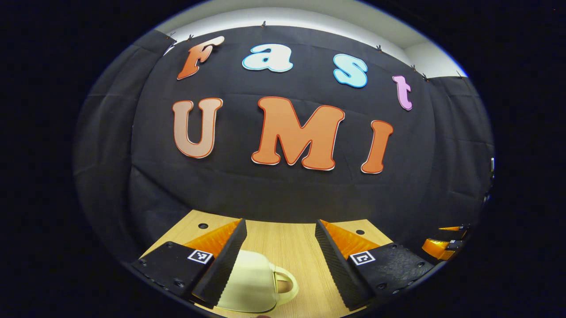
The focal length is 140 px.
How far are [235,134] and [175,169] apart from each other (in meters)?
0.41

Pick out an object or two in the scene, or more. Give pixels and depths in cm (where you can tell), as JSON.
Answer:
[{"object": "wooden table", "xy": [283, 238], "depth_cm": 57.3}, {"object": "small cream suitcase", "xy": [252, 282]}]

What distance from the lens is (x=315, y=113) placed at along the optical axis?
18.56 inches

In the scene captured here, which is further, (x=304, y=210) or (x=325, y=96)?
(x=304, y=210)

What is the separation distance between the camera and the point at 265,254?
45.4 centimetres

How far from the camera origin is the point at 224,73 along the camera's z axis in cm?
42.6

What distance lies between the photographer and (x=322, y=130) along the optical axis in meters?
0.49

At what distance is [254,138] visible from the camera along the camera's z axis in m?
0.53

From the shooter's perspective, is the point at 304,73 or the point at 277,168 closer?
the point at 304,73

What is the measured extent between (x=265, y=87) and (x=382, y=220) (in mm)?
1058

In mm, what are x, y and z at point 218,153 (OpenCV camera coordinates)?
(-270, -43, 557)

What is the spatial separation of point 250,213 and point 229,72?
743 mm

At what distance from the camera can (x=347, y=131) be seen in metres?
0.49

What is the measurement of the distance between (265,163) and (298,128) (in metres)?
0.20

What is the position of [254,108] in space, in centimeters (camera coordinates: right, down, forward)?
(-10.6, -22.7, 48.8)

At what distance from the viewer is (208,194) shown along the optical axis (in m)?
0.63

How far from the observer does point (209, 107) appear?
47.7 cm
